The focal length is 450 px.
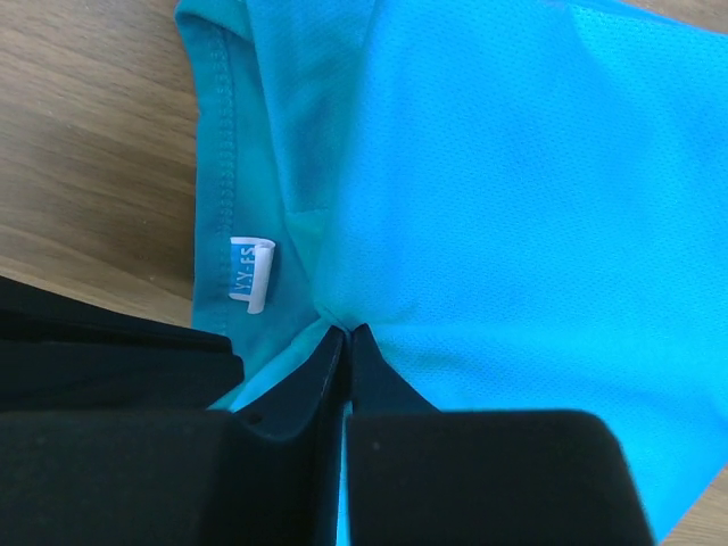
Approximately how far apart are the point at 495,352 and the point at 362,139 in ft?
0.27

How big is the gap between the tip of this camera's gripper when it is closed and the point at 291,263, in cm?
3.5

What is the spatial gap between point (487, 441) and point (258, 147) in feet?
0.45

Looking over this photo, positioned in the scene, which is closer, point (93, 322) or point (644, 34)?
point (93, 322)

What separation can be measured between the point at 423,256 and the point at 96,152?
0.12 m

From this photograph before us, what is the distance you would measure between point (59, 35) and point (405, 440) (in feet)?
0.56

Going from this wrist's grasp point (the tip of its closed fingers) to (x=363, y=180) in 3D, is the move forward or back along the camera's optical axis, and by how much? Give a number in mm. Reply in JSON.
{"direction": "back", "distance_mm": 20}

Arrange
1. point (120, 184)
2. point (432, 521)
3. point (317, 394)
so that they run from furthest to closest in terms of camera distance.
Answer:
point (120, 184)
point (317, 394)
point (432, 521)

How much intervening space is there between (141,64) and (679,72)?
17.0 cm

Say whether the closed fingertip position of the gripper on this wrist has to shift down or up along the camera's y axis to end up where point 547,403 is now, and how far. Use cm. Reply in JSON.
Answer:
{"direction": "down", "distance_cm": 2.7}

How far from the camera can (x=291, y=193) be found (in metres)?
0.15

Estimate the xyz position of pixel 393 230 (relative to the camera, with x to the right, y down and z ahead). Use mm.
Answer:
(8, -14, 136)

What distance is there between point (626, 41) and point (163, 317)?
0.19 m

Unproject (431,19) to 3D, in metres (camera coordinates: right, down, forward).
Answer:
(0.018, -0.069, 0.121)

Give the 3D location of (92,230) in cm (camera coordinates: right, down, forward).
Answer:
(-10.2, -1.7, 16.5)

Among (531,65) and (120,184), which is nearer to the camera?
(531,65)

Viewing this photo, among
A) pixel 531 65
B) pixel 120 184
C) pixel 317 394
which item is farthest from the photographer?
pixel 120 184

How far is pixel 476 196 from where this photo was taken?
0.14 meters

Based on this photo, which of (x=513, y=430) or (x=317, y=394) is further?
(x=317, y=394)

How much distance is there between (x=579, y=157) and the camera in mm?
142

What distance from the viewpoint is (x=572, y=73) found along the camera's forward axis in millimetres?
133

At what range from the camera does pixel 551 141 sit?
0.455 ft

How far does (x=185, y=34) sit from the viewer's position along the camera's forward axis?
136 millimetres

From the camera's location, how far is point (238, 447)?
0.04 metres

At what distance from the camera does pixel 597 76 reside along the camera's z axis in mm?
136

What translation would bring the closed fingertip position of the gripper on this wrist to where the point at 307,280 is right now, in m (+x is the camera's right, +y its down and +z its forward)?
(-0.016, -0.018, 0.011)

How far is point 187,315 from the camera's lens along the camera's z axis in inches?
7.11
